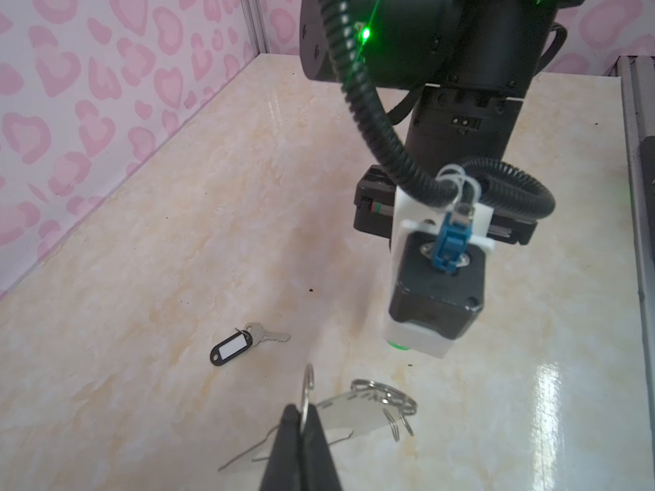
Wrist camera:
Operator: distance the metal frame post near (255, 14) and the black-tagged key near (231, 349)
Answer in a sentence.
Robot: The straight-line distance between the metal frame post near (255, 14) and the black-tagged key near (231, 349) is 0.751 meters.
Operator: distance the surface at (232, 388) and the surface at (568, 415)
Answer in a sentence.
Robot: The straight-line distance between the surface at (232, 388) and the surface at (568, 415) is 0.296 meters.
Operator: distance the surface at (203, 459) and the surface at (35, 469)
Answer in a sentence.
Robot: The straight-line distance between the surface at (203, 459) and the surface at (35, 469) is 0.171 meters.
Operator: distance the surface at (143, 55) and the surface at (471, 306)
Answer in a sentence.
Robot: The straight-line distance between the surface at (143, 55) and the surface at (471, 306) is 0.658 meters.
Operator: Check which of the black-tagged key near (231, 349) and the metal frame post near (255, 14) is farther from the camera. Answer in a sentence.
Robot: Of the two, the black-tagged key near (231, 349) and the metal frame post near (255, 14), the farther is the metal frame post.
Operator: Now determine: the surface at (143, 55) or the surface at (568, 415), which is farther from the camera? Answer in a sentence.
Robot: Between the surface at (568, 415) and the surface at (143, 55), the one that lies farther from the camera is the surface at (143, 55).
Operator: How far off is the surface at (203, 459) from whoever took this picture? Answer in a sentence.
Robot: The range from the camera to the surface at (203, 459) is 0.269 meters.
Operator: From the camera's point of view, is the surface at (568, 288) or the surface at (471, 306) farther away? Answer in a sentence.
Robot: Of the surface at (471, 306) and the surface at (568, 288), the one sitting further away is the surface at (568, 288).
